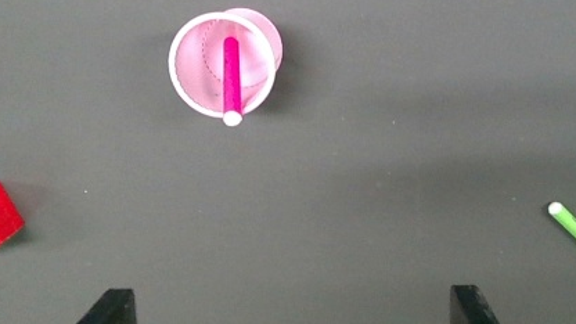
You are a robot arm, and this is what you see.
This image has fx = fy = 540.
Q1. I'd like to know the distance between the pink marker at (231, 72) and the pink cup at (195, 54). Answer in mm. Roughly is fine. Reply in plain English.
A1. ~60 millimetres

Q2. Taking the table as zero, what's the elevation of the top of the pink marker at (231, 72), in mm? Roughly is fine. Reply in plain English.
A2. It reaches 116 millimetres.

